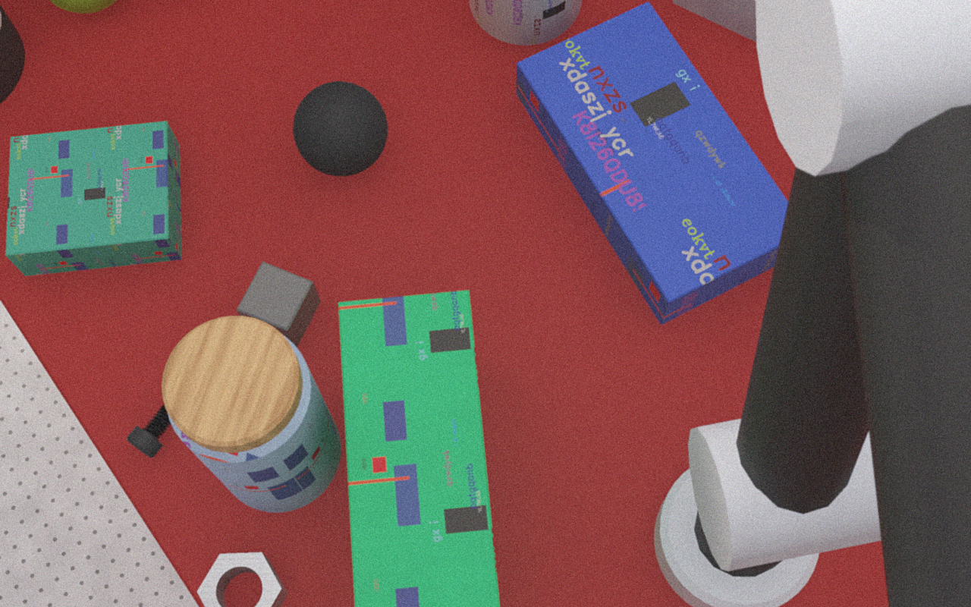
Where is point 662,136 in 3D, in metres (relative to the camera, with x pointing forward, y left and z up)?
(0.710, -0.104, 0.098)

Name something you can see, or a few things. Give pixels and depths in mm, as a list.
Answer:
- jar (252, 413): 547 mm
- box (655, 160): 705 mm

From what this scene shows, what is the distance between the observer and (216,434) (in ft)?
1.782

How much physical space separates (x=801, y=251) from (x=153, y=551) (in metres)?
1.249

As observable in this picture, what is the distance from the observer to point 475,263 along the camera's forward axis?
0.723 m

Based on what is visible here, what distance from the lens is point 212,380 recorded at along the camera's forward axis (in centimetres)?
55.3

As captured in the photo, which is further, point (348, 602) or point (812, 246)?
point (348, 602)

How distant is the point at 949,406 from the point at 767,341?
12.4 cm

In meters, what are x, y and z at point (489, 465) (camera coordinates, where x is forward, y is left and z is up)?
(0.678, -0.002, -0.091)

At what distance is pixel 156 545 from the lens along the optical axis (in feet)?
4.846

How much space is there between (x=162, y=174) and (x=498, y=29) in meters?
0.227

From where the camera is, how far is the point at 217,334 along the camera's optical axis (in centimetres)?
56.1

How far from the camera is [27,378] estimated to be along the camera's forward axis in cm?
155.9

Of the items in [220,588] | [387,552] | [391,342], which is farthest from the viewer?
[220,588]

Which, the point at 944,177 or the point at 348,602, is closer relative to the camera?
the point at 944,177

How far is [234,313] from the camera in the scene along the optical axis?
71.4 cm

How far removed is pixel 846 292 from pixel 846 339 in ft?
0.084

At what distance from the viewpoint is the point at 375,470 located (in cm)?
56.9
